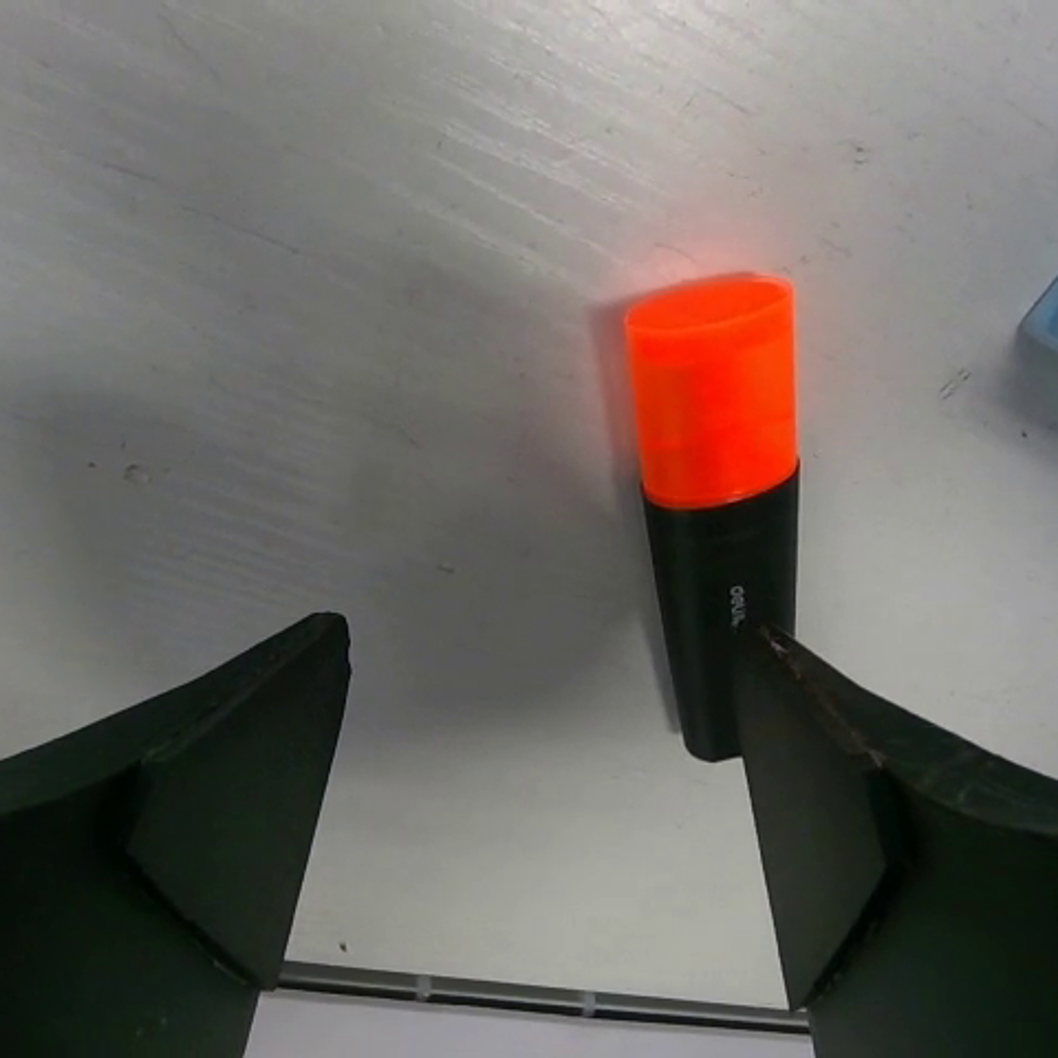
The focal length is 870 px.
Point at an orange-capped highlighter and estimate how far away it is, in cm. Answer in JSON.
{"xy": [713, 340], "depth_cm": 12.7}
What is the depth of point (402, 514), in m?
0.15
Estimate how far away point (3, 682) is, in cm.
15.9
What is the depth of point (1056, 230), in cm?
14.3
